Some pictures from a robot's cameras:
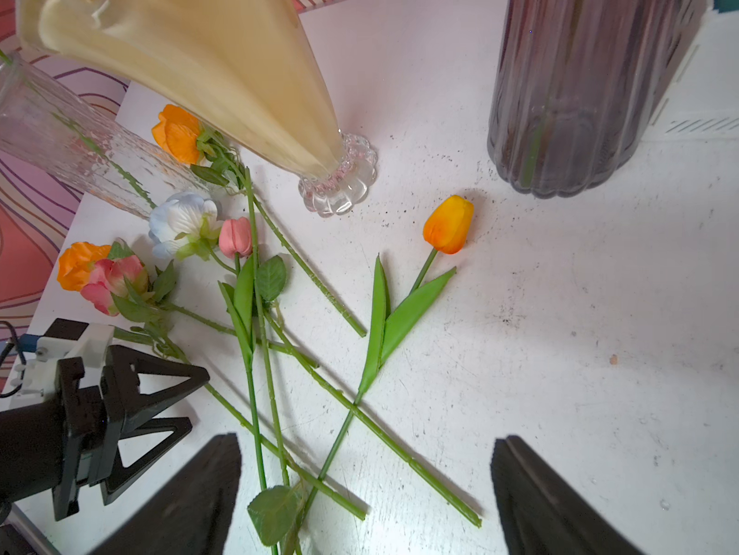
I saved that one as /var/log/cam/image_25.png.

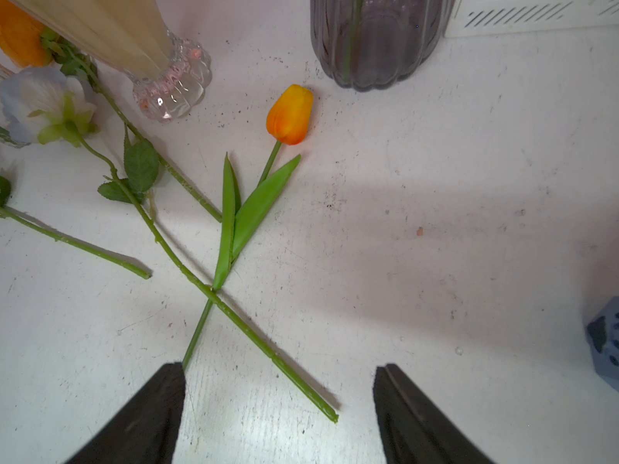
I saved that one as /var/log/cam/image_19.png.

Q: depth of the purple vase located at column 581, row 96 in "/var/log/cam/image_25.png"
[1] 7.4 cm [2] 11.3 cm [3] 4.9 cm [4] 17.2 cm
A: [4] 17.2 cm
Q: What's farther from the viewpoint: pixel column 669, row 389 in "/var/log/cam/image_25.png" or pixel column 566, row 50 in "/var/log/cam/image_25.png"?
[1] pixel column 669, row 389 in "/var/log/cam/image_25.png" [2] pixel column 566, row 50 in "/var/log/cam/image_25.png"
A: [1] pixel column 669, row 389 in "/var/log/cam/image_25.png"
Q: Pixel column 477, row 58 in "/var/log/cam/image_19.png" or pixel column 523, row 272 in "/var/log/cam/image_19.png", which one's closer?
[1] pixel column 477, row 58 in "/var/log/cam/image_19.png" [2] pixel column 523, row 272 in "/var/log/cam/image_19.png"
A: [2] pixel column 523, row 272 in "/var/log/cam/image_19.png"
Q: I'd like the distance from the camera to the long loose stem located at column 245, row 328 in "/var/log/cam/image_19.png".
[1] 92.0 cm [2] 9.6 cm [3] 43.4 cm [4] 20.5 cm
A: [4] 20.5 cm
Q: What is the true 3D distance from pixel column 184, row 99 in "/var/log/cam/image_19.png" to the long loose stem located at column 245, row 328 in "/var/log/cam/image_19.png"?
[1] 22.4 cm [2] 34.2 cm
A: [1] 22.4 cm
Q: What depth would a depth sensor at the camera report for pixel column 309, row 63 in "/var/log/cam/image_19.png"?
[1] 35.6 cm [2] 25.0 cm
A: [2] 25.0 cm
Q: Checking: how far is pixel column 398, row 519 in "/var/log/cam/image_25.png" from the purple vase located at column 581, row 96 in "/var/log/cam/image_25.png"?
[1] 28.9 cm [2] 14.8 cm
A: [1] 28.9 cm
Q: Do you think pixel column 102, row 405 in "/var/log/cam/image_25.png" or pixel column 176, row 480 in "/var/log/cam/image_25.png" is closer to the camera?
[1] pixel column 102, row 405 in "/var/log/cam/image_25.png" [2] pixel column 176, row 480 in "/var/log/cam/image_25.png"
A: [2] pixel column 176, row 480 in "/var/log/cam/image_25.png"
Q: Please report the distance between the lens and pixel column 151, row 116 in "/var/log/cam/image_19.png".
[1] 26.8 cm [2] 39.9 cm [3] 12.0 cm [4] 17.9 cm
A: [1] 26.8 cm
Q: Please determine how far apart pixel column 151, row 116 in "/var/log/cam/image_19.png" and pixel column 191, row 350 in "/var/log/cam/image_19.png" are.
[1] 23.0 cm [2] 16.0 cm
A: [1] 23.0 cm
